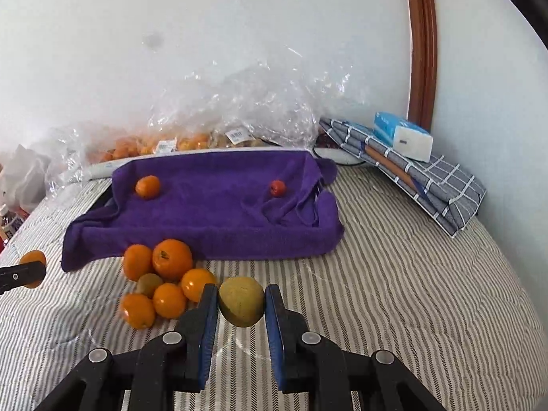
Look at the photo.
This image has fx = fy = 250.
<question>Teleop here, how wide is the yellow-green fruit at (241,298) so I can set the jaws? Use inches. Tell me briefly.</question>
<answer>The true width of the yellow-green fruit at (241,298) is 0.8 in.</answer>
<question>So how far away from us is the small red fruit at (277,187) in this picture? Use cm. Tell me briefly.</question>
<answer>The small red fruit at (277,187) sits 33.2 cm from the camera.</answer>
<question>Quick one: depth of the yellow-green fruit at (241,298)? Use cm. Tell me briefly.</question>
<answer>From the lens, the yellow-green fruit at (241,298) is about 10.5 cm away.</answer>
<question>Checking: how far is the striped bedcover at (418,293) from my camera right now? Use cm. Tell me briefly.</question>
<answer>The range from the camera to the striped bedcover at (418,293) is 20.6 cm.</answer>
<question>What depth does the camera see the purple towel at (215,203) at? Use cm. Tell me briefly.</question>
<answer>The estimated depth of the purple towel at (215,203) from the camera is 33.7 cm.</answer>
